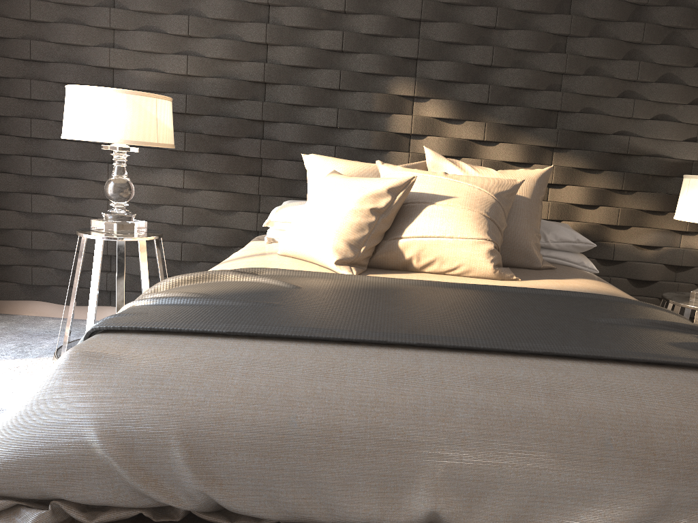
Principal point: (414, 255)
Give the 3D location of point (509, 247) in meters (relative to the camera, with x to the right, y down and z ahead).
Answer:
(0.41, -0.03, 2.61)

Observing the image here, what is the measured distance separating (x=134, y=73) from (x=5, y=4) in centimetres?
73

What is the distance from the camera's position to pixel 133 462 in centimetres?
117

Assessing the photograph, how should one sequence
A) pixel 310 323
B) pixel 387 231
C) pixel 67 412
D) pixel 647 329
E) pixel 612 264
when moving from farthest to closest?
pixel 612 264, pixel 387 231, pixel 647 329, pixel 310 323, pixel 67 412

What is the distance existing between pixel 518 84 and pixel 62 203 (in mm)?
2553

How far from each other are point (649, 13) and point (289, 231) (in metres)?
2.32

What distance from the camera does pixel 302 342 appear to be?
56.2 inches

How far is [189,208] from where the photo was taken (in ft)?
10.7

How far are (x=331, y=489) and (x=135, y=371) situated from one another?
19.2 inches

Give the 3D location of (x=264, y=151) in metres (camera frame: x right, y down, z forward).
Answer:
(-0.81, -0.56, 3.23)

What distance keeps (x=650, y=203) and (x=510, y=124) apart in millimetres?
904

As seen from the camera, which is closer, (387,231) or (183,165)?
(387,231)

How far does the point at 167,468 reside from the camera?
1176mm

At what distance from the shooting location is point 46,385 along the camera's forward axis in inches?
49.6

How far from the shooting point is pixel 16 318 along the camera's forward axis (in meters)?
3.32

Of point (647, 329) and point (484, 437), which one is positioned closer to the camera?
point (484, 437)

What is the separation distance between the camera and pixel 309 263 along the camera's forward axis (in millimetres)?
2321

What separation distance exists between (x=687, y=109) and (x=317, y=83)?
6.66ft

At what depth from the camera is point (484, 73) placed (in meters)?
3.25

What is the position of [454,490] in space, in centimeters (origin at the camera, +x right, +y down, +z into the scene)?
(8, 48, 121)

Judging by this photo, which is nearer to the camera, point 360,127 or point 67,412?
point 67,412

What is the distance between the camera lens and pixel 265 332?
4.67 ft

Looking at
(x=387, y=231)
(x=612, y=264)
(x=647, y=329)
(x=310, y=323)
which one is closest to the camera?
(x=310, y=323)
